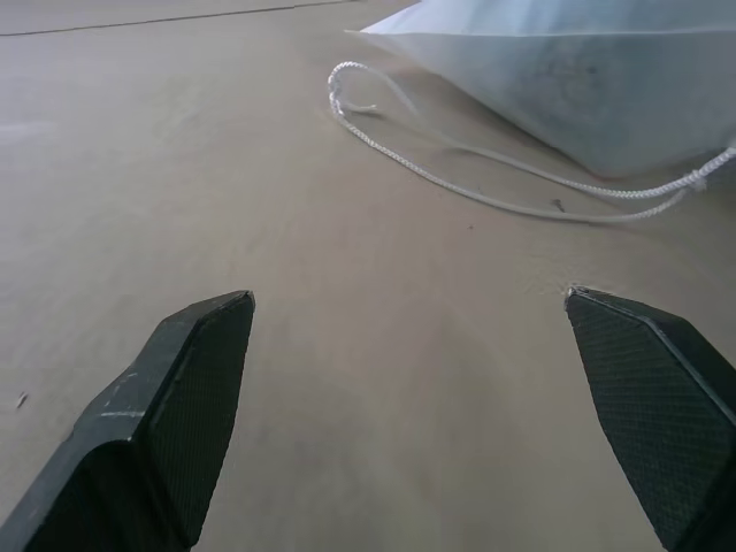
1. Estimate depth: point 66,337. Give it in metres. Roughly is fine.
Close to 0.12 m.
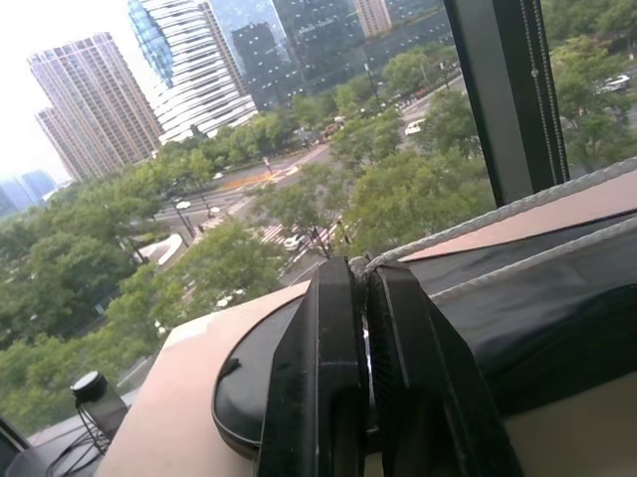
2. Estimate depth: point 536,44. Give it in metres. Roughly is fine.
Close to 0.59 m.
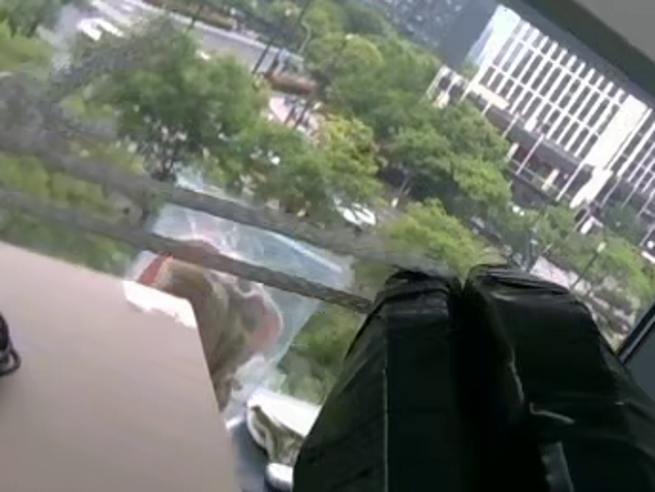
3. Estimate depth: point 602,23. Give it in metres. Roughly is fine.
Close to 0.81 m.
